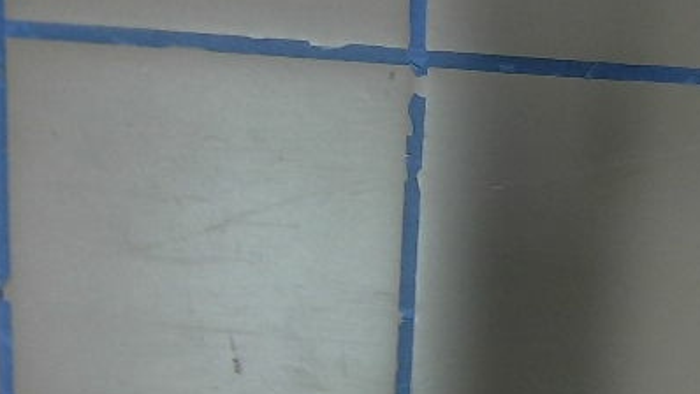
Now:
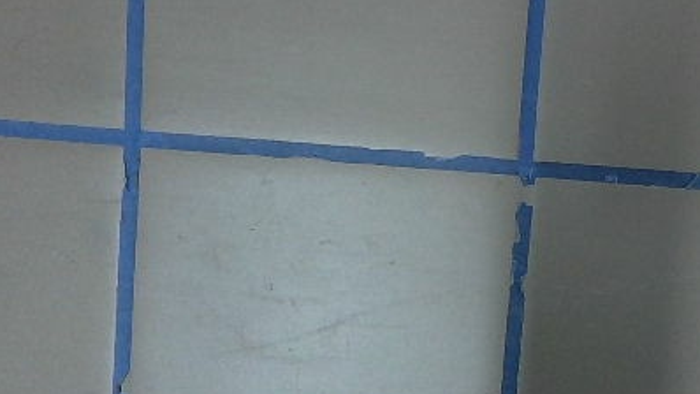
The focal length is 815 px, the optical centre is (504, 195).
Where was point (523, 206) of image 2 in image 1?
[415, 98]
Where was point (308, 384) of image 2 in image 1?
[199, 285]
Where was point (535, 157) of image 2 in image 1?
[427, 46]
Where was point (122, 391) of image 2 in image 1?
[3, 296]
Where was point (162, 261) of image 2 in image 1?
[37, 159]
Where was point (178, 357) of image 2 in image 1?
[60, 260]
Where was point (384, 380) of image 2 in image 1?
[277, 281]
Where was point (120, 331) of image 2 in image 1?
out of view
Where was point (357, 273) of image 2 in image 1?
[245, 170]
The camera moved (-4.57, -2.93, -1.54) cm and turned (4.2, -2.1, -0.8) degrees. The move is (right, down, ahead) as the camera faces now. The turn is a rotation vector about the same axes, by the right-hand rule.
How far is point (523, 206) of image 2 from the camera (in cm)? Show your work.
Same point in image 1: (415, 98)
Lens distortion: small
Without the rotation = (415, 98) rotated by (-4.2, 2.1, 0.8) degrees = (447, 157)
Disparity in x = 447 - 523 = -76 px
Pixels from centre = 447 - 504 = -57 px
Depth = (focal length * move right - pixels from centre * move ahead) / disparity = (815 * (-4.57) - (-57) * (-1.54)) / (-76) = (-3724.55 - 87.78) / (-76) = -3812.33 / (-76) = 50.2 cm
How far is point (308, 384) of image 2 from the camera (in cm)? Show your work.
Same point in image 1: (199, 285)
Lens distortion: small
Without the rotation = (199, 285) rotated by (-4.2, 2.1, 0.8) degrees = (228, 340)
Disparity in x = 228 - 308 = -80 px
Pixels from centre = 228 - 504 = -276 px
Depth = (focal length * move right - pixels from centre * move ahead) / disparity = (815 * (-4.57) - (-276) * (-1.54)) / (-80) = (-3724.55 - 425.04) / (-80) = -4149.59 / (-80) = 51.9 cm
